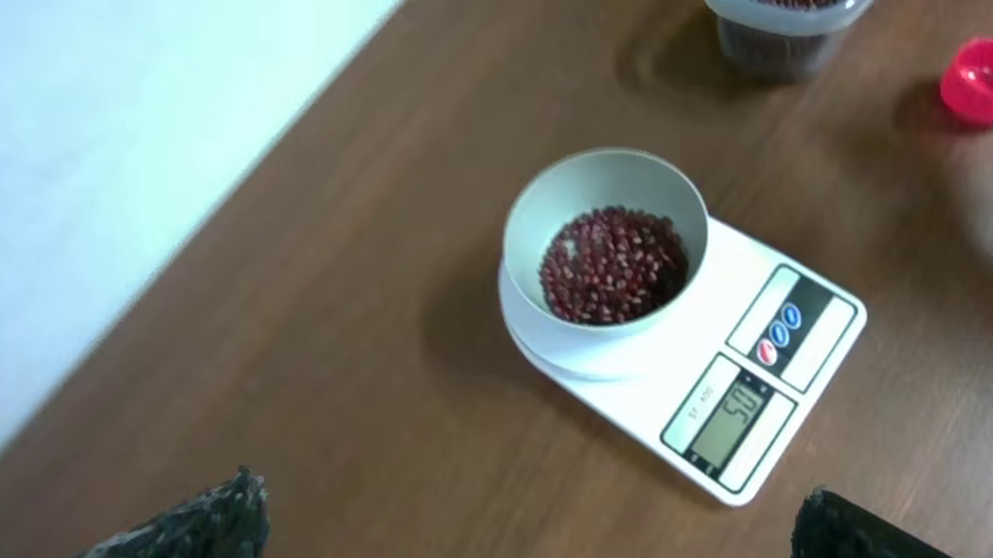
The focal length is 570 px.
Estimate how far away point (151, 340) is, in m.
0.495
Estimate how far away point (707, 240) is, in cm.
31.9
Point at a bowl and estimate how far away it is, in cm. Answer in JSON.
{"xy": [602, 177], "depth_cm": 36.8}
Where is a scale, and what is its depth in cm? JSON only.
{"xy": [707, 385], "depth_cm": 34.9}
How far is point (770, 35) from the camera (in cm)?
40.0
